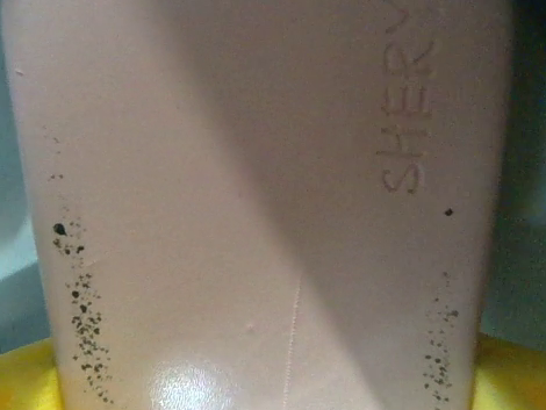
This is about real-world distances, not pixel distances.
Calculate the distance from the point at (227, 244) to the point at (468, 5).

About 0.045m.

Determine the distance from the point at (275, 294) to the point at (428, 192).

About 0.026m.

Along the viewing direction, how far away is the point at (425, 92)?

About 0.061m.

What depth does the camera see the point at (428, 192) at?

About 0.064m.

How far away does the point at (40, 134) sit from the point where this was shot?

About 0.061m.

